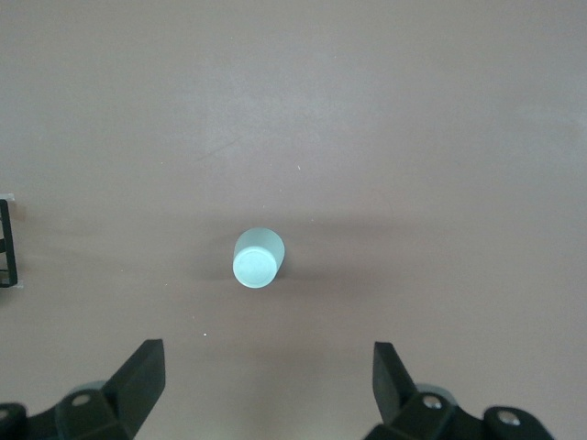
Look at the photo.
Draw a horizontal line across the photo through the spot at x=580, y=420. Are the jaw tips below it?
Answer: No
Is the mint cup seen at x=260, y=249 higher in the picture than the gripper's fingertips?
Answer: Yes
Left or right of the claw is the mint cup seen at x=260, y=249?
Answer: Left
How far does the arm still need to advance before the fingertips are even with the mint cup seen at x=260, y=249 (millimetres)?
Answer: About 285 mm
